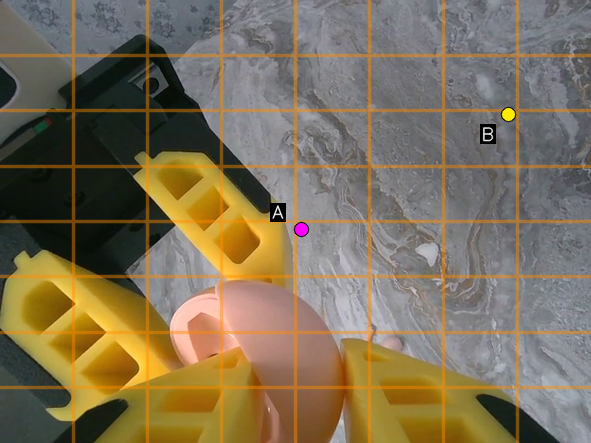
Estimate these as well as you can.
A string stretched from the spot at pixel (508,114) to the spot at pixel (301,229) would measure 23.0 cm.
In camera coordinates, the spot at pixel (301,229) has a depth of 39.1 cm.
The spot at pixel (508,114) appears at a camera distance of 33.8 cm.
